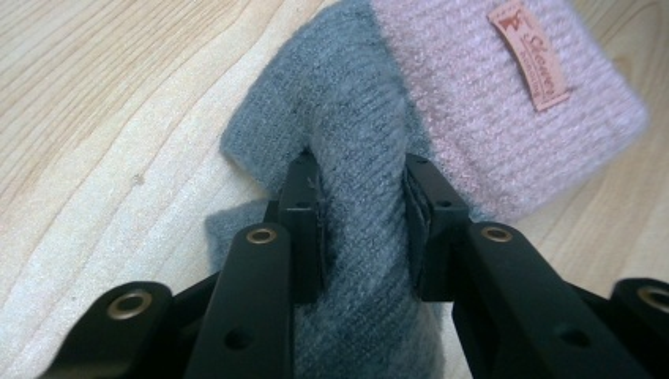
Which is closer: pixel (541, 242), the grey knit at (355, 142)?
a: pixel (541, 242)
b: the grey knit at (355, 142)
Answer: b: the grey knit at (355, 142)
Which is closer: pixel (452, 262), pixel (456, 63)?
a: pixel (452, 262)
b: pixel (456, 63)
Answer: a: pixel (452, 262)
Which is closer: pixel (571, 16), pixel (483, 225)?
a: pixel (571, 16)
b: pixel (483, 225)
Answer: b: pixel (483, 225)
does pixel (401, 144) exceed 13 cm in distance from the camera
a: No
b: Yes
Answer: a: No
I want to know how far pixel (276, 73) is from the camera.
a: 10.0 cm
b: 4.8 cm
Answer: a: 10.0 cm
